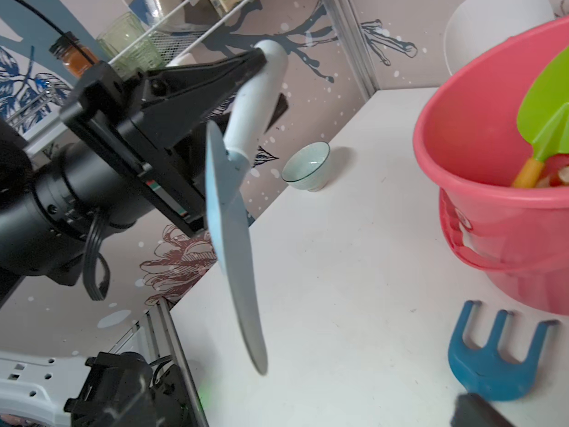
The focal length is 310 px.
What distance separates the point at (45,90) from the camera, in centimetres? Use a full sentence. The distance between the lens and the point at (45,90) is 56.3 cm.
So how far away from us is the point at (538,341) in this picture, in centimetres? Use a full sentence. The distance between the camera and the point at (538,341) comes out to 25.3 cm.
Say whether the point at (51,407) sits closer to the lens than the point at (370,214) does. Yes.
Which object, the point at (317,95) or the point at (533,101), has more distance to the camera? Use a full sentence. Of the pair the point at (317,95) and the point at (533,101), the one farther out is the point at (317,95).
